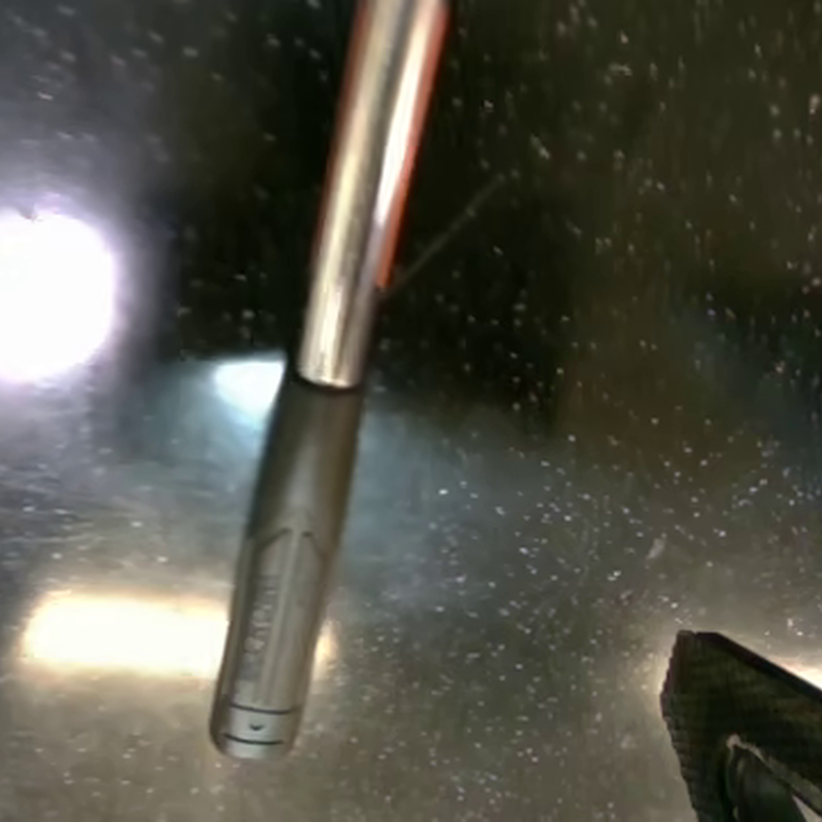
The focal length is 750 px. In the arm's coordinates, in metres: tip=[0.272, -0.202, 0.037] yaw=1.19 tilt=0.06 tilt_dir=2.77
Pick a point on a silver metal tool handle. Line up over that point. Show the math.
Silver metal tool handle: at (291, 457)
Where the gripper would land: (327, 544)
Gap right in the image ≈ -0.007 m
Gap up in the image ≈ 0.014 m
Image right, in the arm's axes = (cos(yaw), sin(yaw)) = (cos(1.19), sin(1.19)) = (0.372, 0.928)
Image up, in the arm's axes = (-sin(yaw), cos(yaw)) = (-0.928, 0.372)
Move = gap right × image right + gap up × image up = -0.007 × (0.372, 0.928) + 0.014 × (-0.928, 0.372) = (-0.016, -0.001) m
Target = tip + move = (0.272, -0.202) + (-0.016, -0.001) = (0.256, -0.203) m
Length of the move = √((-0.016)² + (-0.001)²) = 0.016 m
Lined up to begin with (within 0.02 m)? 0.016 < 0.02, so yes
